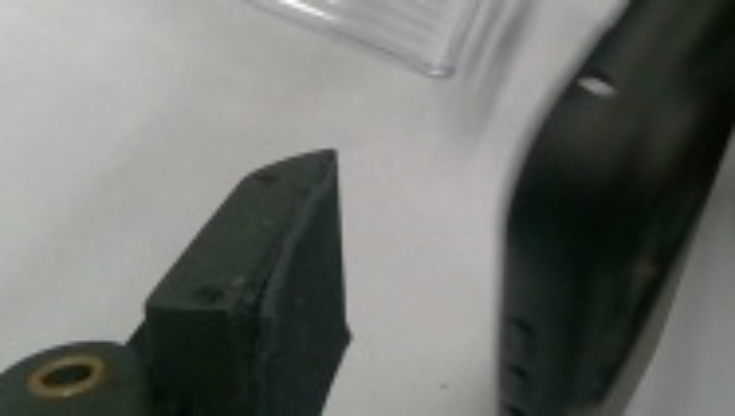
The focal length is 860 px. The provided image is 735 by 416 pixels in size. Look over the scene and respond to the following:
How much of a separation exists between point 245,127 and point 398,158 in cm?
5.4

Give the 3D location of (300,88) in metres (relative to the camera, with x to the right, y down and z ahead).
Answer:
(-0.023, -0.044, 0.316)

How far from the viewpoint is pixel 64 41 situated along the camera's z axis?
1.008 feet

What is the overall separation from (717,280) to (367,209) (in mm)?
133

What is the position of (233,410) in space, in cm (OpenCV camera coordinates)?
(-1.2, 1.8, 7.9)

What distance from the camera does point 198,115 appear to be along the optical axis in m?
0.299

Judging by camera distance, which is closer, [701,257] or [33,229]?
[33,229]

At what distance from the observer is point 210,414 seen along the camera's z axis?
7.9cm

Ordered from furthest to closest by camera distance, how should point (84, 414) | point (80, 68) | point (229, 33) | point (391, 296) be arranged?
point (229, 33) → point (80, 68) → point (391, 296) → point (84, 414)

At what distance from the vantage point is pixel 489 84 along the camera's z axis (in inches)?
13.44

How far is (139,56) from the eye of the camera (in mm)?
309

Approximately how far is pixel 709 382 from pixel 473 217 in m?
0.098

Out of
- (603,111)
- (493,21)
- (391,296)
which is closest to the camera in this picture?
(603,111)

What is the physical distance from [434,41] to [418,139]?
55 millimetres

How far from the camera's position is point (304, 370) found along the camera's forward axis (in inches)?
3.73

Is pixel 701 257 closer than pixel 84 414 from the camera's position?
No

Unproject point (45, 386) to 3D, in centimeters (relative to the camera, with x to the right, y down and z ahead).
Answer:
(-2.7, 1.5, 7.6)

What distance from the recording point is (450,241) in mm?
289

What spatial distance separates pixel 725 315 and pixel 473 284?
0.096 m

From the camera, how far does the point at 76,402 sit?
0.240 ft

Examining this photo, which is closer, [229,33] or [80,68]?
[80,68]

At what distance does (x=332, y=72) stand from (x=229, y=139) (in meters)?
0.052

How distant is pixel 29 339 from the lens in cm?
24.0
